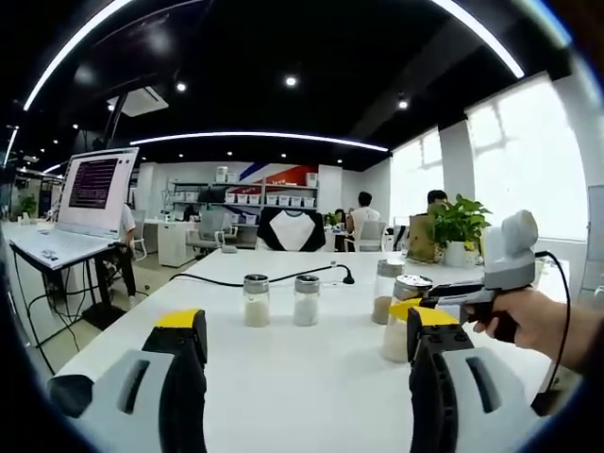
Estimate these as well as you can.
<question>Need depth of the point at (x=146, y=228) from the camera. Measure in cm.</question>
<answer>258.6 cm.</answer>
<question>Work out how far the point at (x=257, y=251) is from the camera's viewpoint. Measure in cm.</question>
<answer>106.0 cm.</answer>
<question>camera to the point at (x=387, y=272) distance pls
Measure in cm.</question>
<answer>32.9 cm.</answer>
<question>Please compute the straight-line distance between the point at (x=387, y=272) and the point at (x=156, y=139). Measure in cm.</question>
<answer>473.7 cm.</answer>
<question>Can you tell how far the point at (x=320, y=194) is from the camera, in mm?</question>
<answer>5202 mm.</answer>
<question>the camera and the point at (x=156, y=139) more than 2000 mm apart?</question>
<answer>Yes.</answer>
